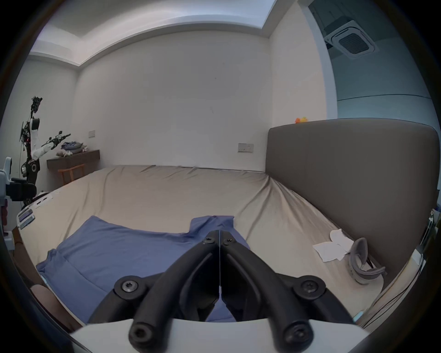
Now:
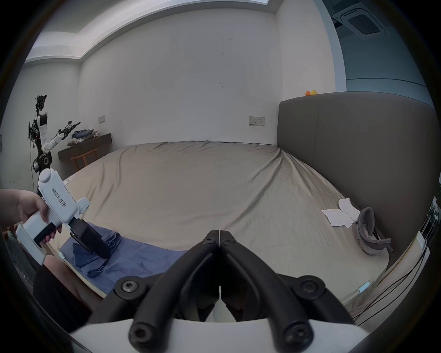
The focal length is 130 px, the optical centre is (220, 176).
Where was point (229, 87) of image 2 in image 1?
[219, 113]
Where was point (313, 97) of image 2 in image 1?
[304, 124]
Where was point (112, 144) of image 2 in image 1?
[100, 162]
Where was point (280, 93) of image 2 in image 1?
[270, 120]
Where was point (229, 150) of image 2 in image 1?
[216, 178]
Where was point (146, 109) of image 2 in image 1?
[136, 129]
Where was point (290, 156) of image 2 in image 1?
[279, 184]
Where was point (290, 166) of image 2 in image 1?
[279, 196]
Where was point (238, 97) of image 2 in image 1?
[228, 123]
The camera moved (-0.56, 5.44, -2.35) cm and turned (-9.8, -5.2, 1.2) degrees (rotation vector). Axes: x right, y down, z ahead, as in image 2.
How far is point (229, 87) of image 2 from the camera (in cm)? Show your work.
Match in image 1: (219, 113)
Lens distortion: too large to triangulate
Estimated depth ≈ 118.2 cm
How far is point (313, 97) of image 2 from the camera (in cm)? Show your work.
Match in image 1: (304, 124)
Lens distortion: too large to triangulate
Estimated depth ≈ 61.1 cm
